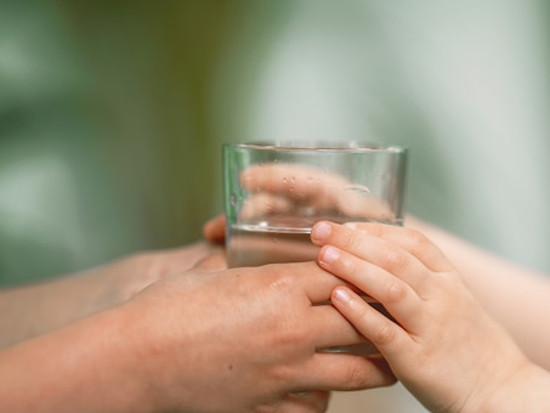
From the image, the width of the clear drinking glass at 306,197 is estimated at three inches.
